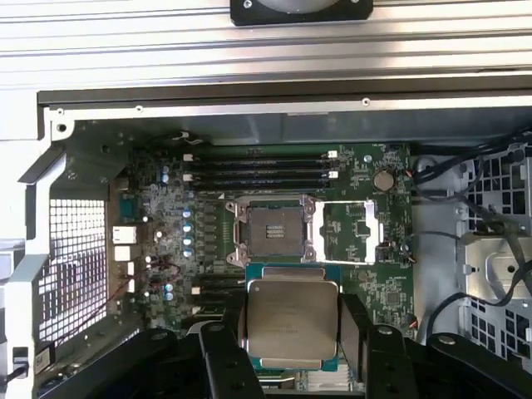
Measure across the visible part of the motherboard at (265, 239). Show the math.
True size ≈ 27.0 cm
Opposite edges: (147, 239), (403, 239)
Apparent size = 403 - 147 = 256 px
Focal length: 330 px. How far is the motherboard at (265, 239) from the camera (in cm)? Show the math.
Distance = focal length × true size / apparent size = 330 × 27.0 / 256 = 34.8 cm
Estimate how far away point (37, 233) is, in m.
0.220
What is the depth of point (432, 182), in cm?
35.7
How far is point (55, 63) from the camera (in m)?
0.208
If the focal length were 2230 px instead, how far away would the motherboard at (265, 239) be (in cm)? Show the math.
Distance = focal length × true size / apparent size = 2230 × 27.0 / 256 = 235.2 cm
